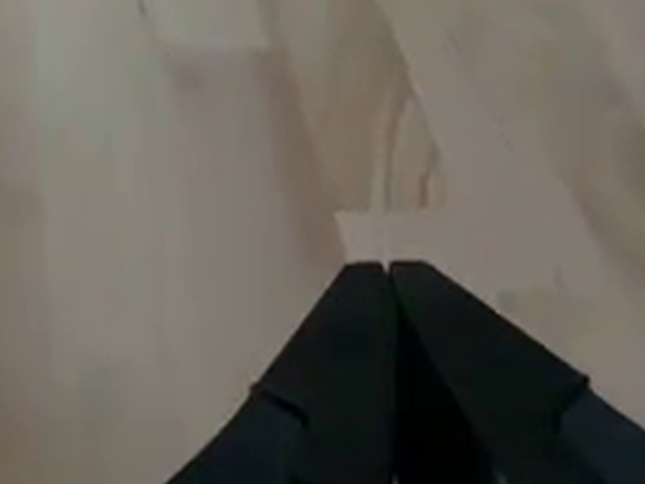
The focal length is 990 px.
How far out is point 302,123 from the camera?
1.157ft

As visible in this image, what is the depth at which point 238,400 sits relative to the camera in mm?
283

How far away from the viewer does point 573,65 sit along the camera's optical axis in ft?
1.333

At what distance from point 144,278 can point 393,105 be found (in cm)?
12.3

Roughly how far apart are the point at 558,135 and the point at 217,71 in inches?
5.19

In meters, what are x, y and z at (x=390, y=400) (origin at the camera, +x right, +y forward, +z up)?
(0.005, 0.076, -0.012)

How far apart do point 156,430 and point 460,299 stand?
191 mm

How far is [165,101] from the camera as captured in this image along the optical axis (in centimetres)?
34.4

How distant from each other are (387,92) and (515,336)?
0.291 m

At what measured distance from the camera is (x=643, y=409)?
12.33 inches

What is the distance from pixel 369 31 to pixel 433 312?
0.312m

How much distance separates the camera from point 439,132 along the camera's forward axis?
0.365m

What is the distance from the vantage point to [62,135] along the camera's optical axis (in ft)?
1.062

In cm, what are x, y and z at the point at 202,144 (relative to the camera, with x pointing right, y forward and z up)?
(-4.2, 33.6, 3.4)

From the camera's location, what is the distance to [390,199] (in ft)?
1.115

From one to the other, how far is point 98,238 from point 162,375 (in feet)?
0.164

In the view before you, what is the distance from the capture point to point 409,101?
37.2 cm

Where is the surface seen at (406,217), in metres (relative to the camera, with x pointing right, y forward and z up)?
(0.028, 0.337, 0.009)
